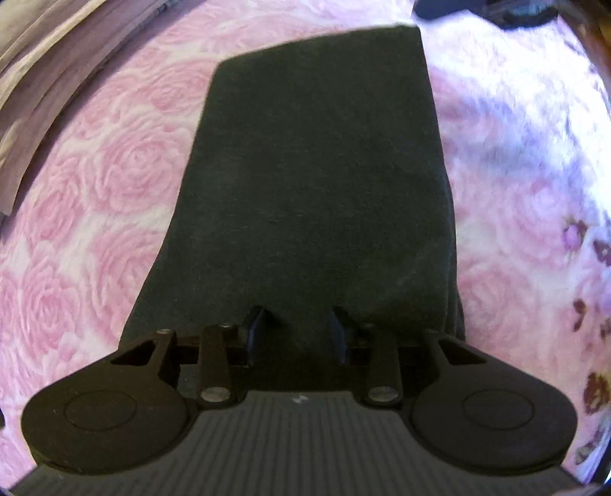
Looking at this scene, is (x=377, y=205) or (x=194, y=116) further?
(x=194, y=116)

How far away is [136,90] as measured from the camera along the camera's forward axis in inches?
10.88

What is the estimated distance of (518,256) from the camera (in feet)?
0.571

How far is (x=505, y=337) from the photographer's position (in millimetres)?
161

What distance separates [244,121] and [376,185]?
0.364ft

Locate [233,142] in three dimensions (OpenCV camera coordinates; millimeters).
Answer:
(-55, -82, 193)

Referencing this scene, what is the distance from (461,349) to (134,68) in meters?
0.481

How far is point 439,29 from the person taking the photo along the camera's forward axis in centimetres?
25.3

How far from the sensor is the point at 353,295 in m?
0.150

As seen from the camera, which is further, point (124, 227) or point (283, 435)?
point (124, 227)

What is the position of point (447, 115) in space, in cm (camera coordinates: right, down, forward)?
(12.3, -12.4, 21.1)

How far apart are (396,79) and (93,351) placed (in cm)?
33.1

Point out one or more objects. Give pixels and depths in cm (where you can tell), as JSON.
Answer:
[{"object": "dark green folded garment", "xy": [317, 183], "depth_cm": 16.7}, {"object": "striped pale fabric", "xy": [42, 65]}, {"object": "pink rose-patterned bedspread", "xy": [107, 183], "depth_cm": 23.5}]

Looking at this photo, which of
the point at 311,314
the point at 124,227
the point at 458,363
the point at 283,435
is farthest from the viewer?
the point at 124,227

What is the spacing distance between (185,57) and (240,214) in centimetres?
28.7

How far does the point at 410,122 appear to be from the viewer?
167mm

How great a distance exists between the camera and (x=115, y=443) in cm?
3.9

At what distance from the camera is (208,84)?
26.3 cm
